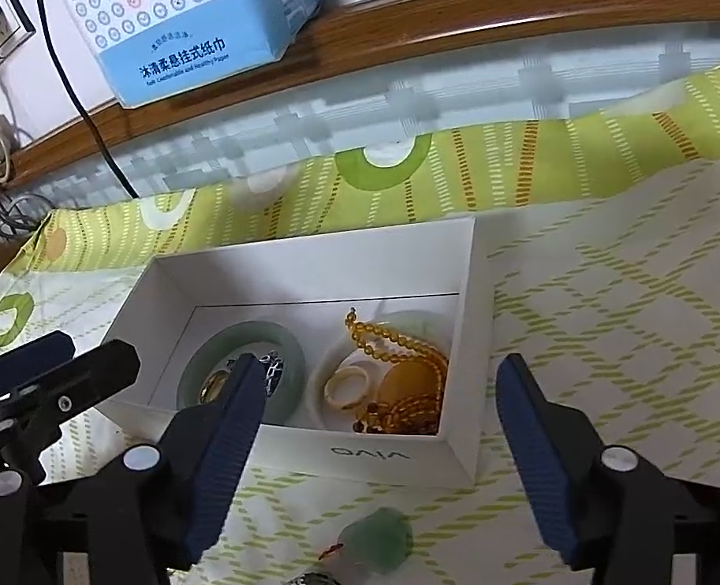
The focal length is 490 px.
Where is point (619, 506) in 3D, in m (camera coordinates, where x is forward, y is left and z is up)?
(0.064, -0.041, -0.035)

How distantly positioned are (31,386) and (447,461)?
0.454 ft

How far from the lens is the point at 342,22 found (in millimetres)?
266

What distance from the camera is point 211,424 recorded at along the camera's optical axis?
0.090m

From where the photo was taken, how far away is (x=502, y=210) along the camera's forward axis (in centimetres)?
24.1

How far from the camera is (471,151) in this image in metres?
0.265

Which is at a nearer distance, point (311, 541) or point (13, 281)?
point (311, 541)

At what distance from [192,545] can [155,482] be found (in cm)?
1.3

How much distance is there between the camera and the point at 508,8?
0.229 meters

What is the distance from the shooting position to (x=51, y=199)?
0.545 meters

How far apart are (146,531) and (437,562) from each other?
11.8cm

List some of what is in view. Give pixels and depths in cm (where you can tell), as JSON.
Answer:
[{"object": "pale ring", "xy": [349, 385]}, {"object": "jade bangle", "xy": [259, 337]}, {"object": "amber bead string", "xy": [408, 367]}, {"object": "green stone", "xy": [381, 538], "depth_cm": 16.0}, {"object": "white box", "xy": [464, 352], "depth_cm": 15.6}]

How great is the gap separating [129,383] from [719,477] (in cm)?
21.4

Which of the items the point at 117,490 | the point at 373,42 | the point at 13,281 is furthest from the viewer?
the point at 13,281

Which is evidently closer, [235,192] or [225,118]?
[235,192]

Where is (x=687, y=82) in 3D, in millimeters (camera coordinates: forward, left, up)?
(210, -187, 115)

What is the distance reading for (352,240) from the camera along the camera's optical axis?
21.1 cm

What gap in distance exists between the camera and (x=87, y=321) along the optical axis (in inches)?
12.90
